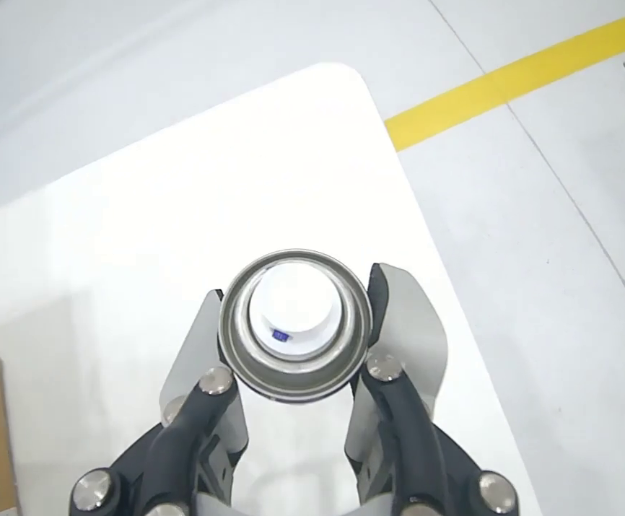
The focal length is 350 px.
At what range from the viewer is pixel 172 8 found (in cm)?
117.3

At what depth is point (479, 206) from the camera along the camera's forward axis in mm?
795

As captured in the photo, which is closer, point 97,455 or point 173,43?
point 97,455

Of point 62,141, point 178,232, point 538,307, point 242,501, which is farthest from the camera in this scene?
point 62,141

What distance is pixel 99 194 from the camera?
0.280 metres

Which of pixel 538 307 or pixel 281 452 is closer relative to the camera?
pixel 281 452

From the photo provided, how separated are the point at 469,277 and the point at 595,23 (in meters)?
0.799

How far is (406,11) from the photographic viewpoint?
100.6cm

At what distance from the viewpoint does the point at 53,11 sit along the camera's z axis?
4.219ft

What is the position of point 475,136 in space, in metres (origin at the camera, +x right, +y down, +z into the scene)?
(0.387, -0.284, 0.848)

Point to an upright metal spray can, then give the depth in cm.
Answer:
(295, 335), 8.6 cm

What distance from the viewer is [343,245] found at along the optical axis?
235mm

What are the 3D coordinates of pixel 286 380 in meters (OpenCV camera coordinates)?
(-0.007, 0.032, 0.086)

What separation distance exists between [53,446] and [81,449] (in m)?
0.025

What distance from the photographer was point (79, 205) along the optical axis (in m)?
0.281

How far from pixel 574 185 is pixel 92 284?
93.0 centimetres

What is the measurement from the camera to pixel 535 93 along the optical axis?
85.6 cm

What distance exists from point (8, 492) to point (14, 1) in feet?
6.344
